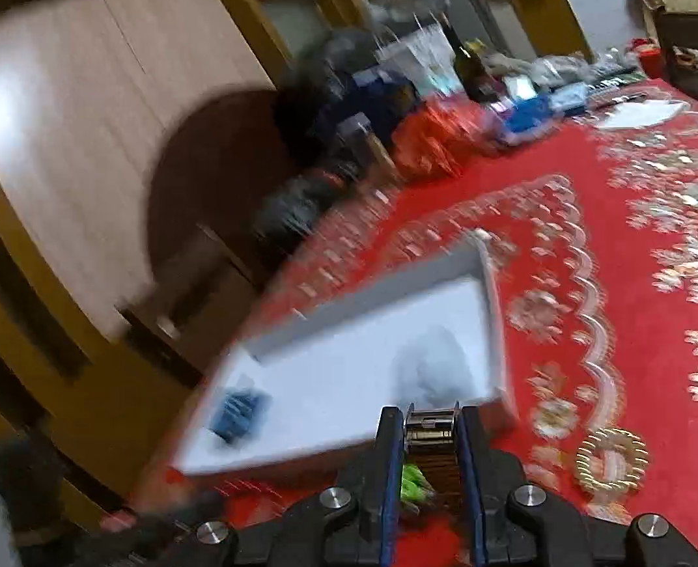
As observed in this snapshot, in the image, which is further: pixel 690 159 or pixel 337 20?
pixel 337 20

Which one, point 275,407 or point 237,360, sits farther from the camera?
point 237,360

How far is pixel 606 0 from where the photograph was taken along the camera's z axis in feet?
5.731

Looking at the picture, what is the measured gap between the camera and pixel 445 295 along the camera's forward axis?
1.315 ft

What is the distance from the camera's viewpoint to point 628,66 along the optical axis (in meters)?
0.770

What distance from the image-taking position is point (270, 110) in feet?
5.341

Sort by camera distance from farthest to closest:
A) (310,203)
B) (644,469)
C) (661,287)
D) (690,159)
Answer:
(310,203) > (690,159) > (661,287) > (644,469)

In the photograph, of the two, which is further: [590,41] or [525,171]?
[590,41]

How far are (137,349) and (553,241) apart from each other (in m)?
0.937

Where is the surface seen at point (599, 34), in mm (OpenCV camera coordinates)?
(1554, -1740, 1923)

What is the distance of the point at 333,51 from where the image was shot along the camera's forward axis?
1350mm

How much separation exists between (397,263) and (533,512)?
1.585 feet

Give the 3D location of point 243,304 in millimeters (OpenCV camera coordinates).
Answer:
(-308, 58, 1139)

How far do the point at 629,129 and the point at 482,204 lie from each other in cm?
28.7

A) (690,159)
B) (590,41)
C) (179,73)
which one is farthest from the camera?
(590,41)

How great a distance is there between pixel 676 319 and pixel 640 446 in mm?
104

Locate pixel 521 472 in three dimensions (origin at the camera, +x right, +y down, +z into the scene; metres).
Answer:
(0.039, 0.044, 0.080)

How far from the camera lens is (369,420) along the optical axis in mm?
313

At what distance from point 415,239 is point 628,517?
48.0 cm

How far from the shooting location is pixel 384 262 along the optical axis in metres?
0.577

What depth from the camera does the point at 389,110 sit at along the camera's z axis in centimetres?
95.6

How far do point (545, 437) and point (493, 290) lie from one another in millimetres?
141

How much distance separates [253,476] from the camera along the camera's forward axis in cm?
32.1
